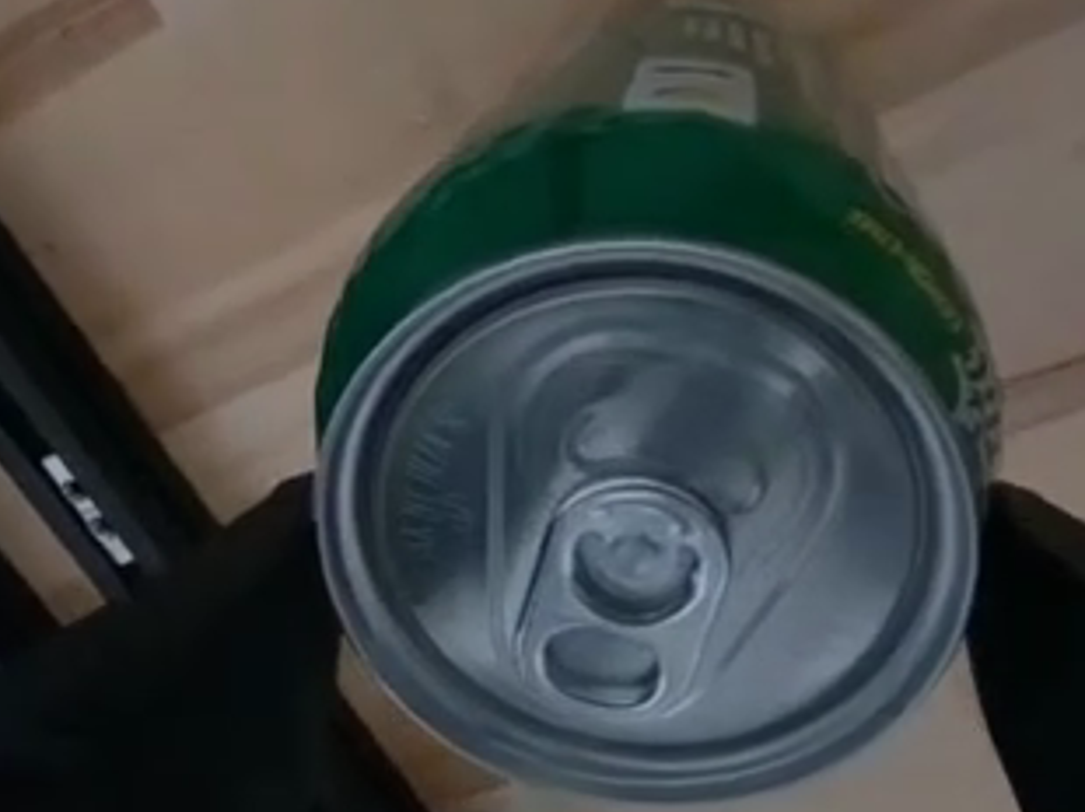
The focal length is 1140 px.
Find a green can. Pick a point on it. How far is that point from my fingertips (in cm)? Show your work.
Where the fingertips would meet: pixel (679, 548), depth ≈ 11.0 cm
Green can: pixel (663, 407), depth ≈ 9.1 cm
Ahead = object depth − fingertip depth = 9.1 − 11.0 = -1.9 cm
Right of the fingertips ≈ -0.3 cm
Down from the fingertips ≈ -1.4 cm
Distance = √(ahead² + right² + down²) = √((-1.9)² + (-0.3)² + (-1.4)²) = 2.4 cm
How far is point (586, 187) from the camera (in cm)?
9.0
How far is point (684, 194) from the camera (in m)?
0.088
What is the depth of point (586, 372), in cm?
9.1
